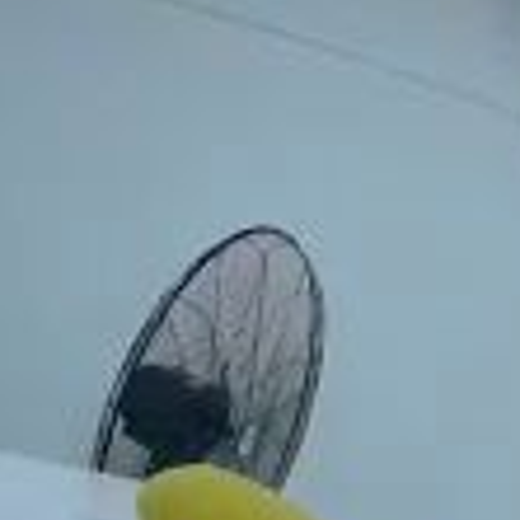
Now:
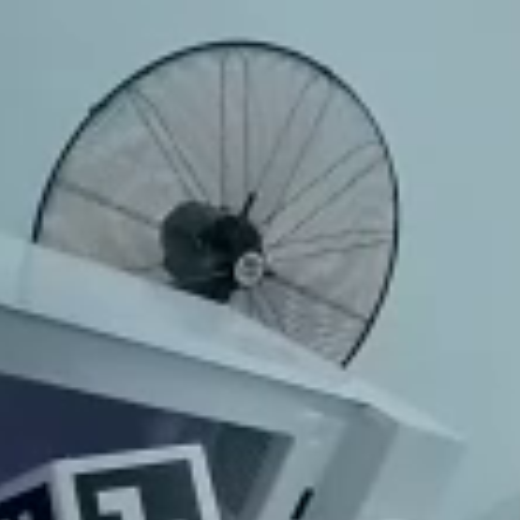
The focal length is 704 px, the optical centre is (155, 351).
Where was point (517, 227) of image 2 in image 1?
[505, 359]
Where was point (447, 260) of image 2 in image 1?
[438, 401]
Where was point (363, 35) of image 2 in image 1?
[327, 192]
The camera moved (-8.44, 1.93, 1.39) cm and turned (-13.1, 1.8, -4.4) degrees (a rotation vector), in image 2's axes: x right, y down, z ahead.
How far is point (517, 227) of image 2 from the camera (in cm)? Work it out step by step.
Same point in image 1: (505, 359)
Lens distortion: too large to triangulate
Depth ≈ 185.6 cm
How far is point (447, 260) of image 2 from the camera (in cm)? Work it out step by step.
Same point in image 1: (438, 401)
Lens distortion: too large to triangulate
Depth ≈ 186.3 cm
